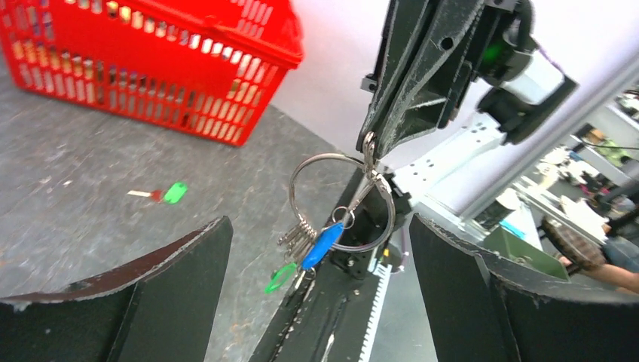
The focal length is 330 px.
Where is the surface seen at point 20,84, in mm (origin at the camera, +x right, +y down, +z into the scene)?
(-488, -156, 518)

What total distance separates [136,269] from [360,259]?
1.808ft

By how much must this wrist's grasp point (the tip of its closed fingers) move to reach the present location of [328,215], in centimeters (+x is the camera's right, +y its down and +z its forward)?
(0.9, 5.0, 51.8)

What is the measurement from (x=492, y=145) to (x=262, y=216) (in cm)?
40.7

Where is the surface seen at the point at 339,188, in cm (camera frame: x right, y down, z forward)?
(3.4, 1.5, 74.7)

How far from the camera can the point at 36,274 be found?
37.0cm

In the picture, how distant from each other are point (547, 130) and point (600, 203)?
29.57 inches

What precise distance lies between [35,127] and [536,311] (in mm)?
661

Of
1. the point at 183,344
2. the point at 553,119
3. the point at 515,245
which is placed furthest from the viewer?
the point at 515,245

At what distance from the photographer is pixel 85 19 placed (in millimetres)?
450

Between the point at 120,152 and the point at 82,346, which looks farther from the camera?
the point at 120,152

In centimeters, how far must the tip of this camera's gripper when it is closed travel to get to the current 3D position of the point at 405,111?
10.7

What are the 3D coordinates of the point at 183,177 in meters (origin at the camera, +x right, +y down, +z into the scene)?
(-0.244, -0.007, 0.562)

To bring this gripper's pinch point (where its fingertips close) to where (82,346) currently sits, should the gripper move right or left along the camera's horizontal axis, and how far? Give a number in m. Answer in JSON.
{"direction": "left", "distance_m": 0.041}

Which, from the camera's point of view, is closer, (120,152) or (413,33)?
(413,33)

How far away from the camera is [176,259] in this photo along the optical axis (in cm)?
9.2

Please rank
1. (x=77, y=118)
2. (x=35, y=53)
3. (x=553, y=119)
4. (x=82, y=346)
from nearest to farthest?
(x=82, y=346) < (x=35, y=53) < (x=77, y=118) < (x=553, y=119)

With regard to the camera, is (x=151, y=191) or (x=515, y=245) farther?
(x=515, y=245)

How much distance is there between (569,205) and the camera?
1.26 m

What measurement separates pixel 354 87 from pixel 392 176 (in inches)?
13.67

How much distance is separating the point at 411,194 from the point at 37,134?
59.1cm

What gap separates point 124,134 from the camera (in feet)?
1.86

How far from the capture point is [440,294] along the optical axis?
0.11m

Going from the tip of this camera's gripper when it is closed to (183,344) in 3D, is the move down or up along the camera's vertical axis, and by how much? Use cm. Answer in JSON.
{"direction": "down", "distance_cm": 3.0}

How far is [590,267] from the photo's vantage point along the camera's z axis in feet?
4.82

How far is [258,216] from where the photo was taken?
0.58 meters

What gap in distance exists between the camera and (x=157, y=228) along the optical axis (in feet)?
1.56
